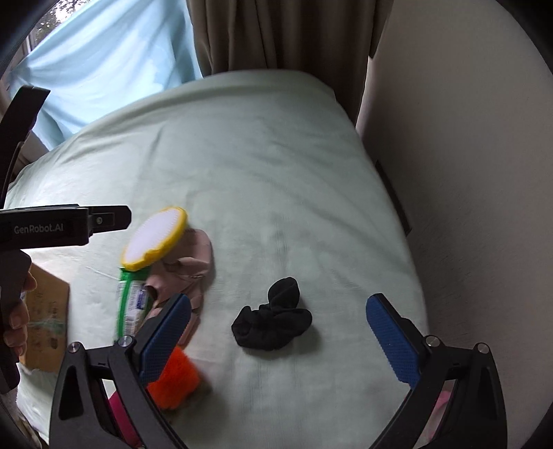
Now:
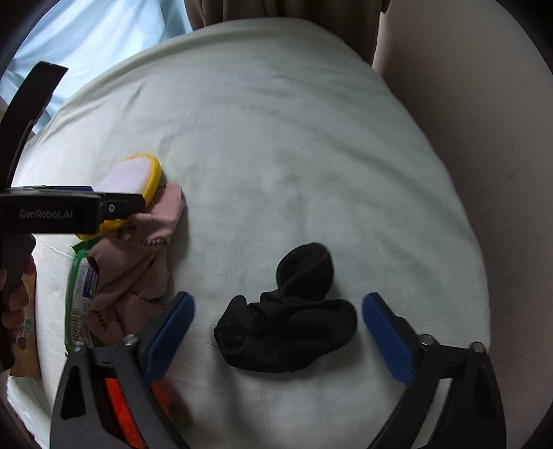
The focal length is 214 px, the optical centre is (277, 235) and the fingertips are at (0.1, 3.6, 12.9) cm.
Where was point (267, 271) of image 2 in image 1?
[263, 292]
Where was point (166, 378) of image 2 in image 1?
[195, 360]
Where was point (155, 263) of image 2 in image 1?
[193, 287]
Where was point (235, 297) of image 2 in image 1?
[244, 307]
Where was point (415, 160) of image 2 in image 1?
[370, 215]
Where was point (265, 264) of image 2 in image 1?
[262, 288]
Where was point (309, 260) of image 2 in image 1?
[285, 286]
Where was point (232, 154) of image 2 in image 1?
[240, 214]
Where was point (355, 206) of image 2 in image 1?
[319, 253]
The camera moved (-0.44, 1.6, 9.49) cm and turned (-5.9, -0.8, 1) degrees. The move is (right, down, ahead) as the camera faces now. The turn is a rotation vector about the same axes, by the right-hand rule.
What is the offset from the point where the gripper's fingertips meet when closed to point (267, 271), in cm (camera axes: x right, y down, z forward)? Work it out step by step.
Match in image 1: (263, 292)
Lens distortion: small
With the camera's turn undone = (263, 292) rotated by (5.9, 0.8, -1) degrees = (267, 269)
Disparity in y = 269 - 271 = -2 px, too small to triangulate
Estimated depth ~ 13.5 cm
Right of the camera = (x - centre x) * depth / focal length = (267 - 277) * 13.5 / 214 = -0.6 cm
Down from the camera = (y - centre y) * depth / focal length = (271 - 235) * 13.5 / 214 = 2.3 cm
Offset = (right, down, depth) - fingertips = (-0.6, 2.3, 13.5) - (0.1, 3.6, 12.9) = (-0.7, -1.3, 0.6) cm
Between the fingers? maybe
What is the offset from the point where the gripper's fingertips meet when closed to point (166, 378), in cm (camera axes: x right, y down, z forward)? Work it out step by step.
Match in image 1: (195, 360)
Lens distortion: too large to triangulate
Estimated depth ~ 10.9 cm
Right of the camera ~ -7.7 cm
Down from the camera ~ 10.0 cm
Offset = (right, down, depth) - fingertips = (-7.7, 10.0, 10.9) - (0.1, 3.6, 12.9) = (-7.8, 6.4, -2.0) cm
Between the fingers? no
